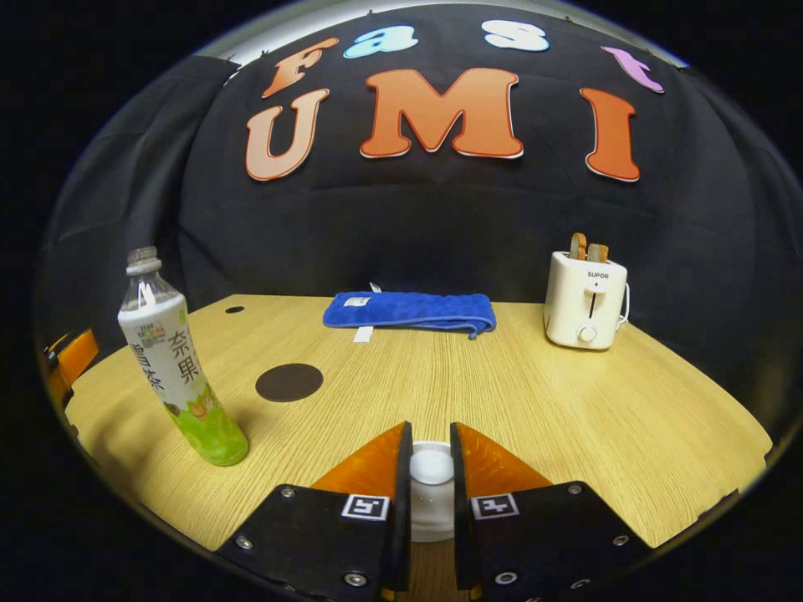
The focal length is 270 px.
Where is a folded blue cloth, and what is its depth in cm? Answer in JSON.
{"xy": [408, 309], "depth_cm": 55.3}
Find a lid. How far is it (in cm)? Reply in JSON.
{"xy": [432, 465], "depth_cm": 11.6}
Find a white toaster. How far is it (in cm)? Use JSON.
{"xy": [585, 299], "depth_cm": 39.5}
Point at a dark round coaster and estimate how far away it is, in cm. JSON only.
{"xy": [289, 381], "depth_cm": 32.0}
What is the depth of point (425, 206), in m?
0.596
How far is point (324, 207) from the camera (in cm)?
61.1
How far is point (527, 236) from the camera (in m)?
0.601
